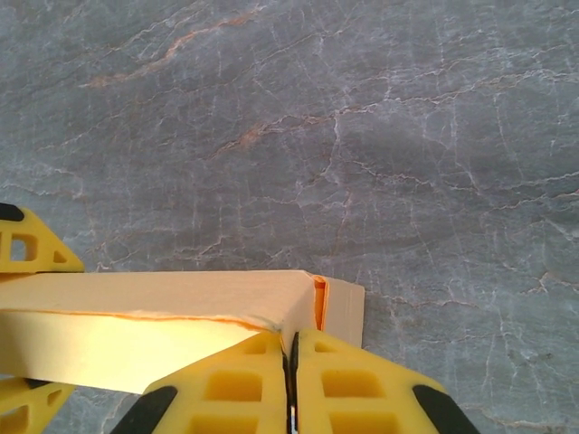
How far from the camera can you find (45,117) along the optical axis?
0.322 metres

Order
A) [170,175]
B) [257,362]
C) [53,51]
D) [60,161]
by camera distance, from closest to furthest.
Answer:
1. [257,362]
2. [170,175]
3. [60,161]
4. [53,51]

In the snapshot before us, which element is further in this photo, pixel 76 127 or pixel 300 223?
pixel 76 127

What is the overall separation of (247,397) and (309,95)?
8.14 inches

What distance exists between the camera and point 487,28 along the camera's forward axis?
0.210 metres

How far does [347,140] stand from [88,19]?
0.287 meters

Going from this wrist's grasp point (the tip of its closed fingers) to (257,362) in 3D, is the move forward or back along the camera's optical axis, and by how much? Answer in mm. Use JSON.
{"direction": "back", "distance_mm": 21}

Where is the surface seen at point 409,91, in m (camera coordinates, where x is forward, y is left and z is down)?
(0.218, -0.072, -0.076)

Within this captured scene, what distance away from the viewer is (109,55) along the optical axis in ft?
1.021

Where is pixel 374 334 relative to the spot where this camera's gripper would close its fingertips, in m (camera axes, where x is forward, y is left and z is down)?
(0.104, -0.045, 0.032)

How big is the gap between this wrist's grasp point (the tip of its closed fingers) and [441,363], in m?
0.127

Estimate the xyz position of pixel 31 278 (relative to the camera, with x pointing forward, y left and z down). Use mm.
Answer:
(140, 105, 26)

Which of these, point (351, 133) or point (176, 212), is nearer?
point (351, 133)

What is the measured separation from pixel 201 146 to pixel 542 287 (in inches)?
8.97

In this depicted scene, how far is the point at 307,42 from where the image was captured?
0.815 ft

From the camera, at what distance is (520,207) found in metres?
0.186

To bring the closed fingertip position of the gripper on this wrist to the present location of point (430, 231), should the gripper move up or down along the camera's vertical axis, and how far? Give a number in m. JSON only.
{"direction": "up", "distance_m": 0.026}

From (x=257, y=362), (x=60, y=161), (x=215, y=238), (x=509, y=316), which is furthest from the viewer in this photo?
(x=60, y=161)

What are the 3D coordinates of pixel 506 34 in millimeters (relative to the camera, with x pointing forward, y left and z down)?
(206, -125, -105)

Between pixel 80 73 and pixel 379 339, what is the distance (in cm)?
33.5

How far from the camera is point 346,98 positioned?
231 mm

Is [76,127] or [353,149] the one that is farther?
[76,127]

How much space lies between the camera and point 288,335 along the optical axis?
0.271 ft

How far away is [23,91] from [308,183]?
31.1cm

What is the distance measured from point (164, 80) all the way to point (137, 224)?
0.390 ft

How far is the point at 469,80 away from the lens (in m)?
0.208

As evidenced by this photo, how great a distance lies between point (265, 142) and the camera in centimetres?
24.3
